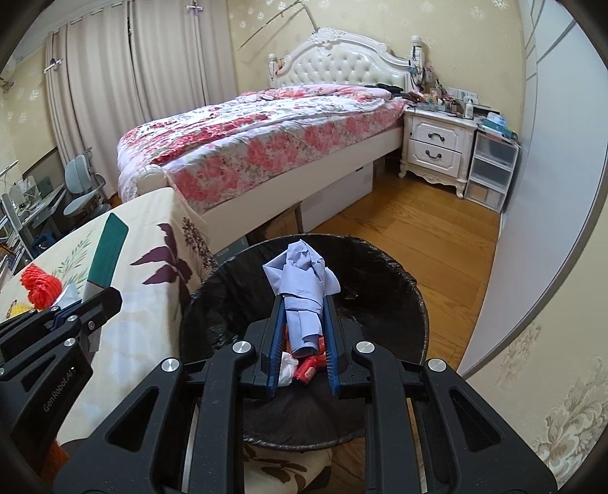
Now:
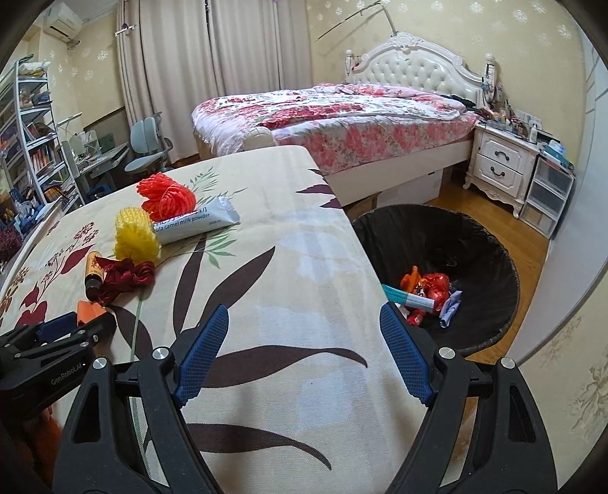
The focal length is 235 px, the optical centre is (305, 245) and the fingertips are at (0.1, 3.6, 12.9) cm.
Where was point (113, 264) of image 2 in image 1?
out of view
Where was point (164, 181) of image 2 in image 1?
[32, 275]
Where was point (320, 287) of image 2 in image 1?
[120, 389]
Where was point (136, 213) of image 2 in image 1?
[19, 308]
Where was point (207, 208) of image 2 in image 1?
[60, 300]
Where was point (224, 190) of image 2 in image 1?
[86, 266]
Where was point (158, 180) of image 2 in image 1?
[29, 274]
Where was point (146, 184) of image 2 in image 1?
[24, 277]
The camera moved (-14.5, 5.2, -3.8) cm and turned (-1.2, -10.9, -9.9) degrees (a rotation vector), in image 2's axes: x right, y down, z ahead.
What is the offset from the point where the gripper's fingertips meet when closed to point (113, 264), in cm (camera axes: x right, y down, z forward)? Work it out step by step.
In image 1: out of view, so can't triangulate
Estimated depth ≈ 16.2 cm
Right of the camera ≈ -17.6 cm
Down from the camera ≈ 1.7 cm
From the fingertips = (right, down, depth) - fingertips = (-17.6, 1.7, 16.2) - (0.1, 3.6, 12.9) = (-17.7, -1.9, 3.3) cm
Between the fingers? no
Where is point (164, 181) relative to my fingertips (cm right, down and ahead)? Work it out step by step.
In image 1: (32, 275)
Lens distortion: noticeable, but triangulation still works here
With the camera's turn undone = (32, 275) rotated by (1.2, 10.9, 9.9) degrees = (118, 229)
Shift in y = 229 - 181 = 48 px
Pixels from centre = 229 - 245 = -16 px
Depth = (focal length · move down - pixels from centre · move ahead) / shift = (235 · 5.2 - (-16) · (-3.8)) / 48 = (1222 - 60.8) / 48 = 1161.2 / 48 = 24.2 cm
Right of the camera ≈ -17.2 cm
Down from the camera ≈ -7.8 cm
From the fingertips = (right, down, depth) - fingertips = (-17.2, -7.8, 24.2) - (0.1, 3.6, 12.9) = (-17.3, -11.4, 11.3) cm
Between the fingers? no
